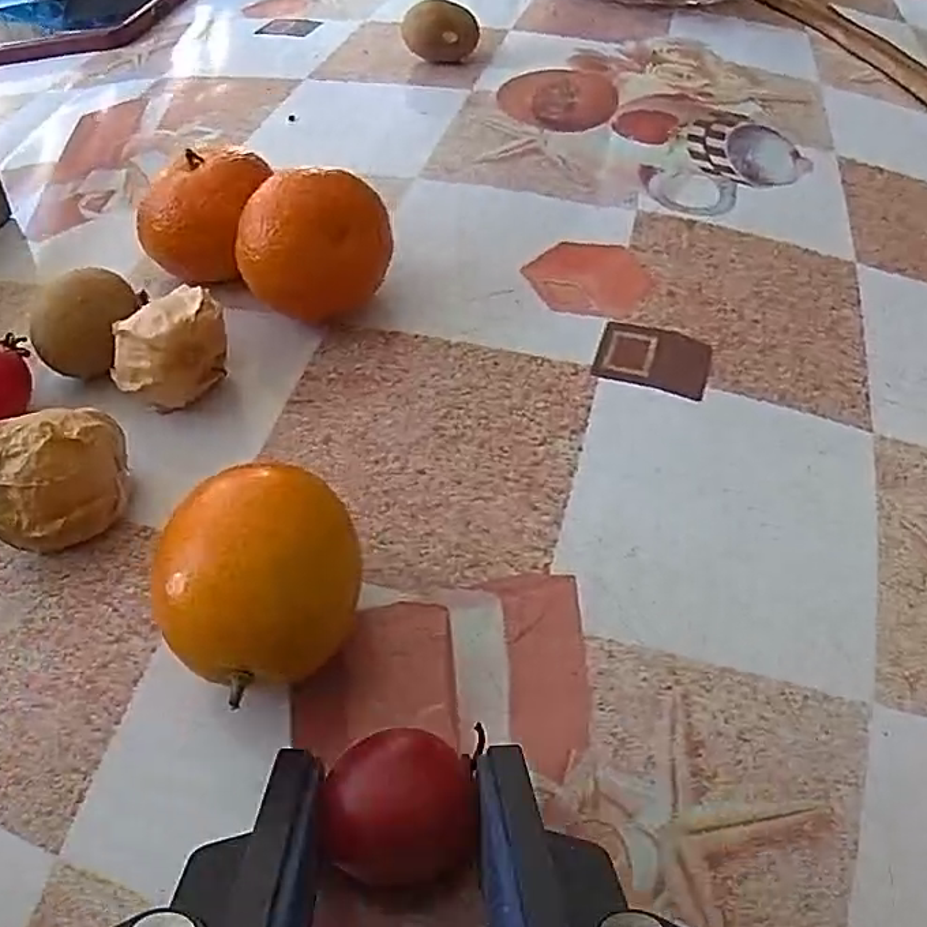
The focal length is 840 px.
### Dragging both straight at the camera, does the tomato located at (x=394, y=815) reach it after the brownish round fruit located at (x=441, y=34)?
No.

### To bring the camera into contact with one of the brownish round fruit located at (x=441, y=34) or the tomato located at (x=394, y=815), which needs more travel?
The brownish round fruit.

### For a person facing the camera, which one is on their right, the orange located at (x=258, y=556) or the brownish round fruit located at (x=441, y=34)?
The orange.

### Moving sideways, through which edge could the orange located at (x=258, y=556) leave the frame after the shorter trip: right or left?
Left.

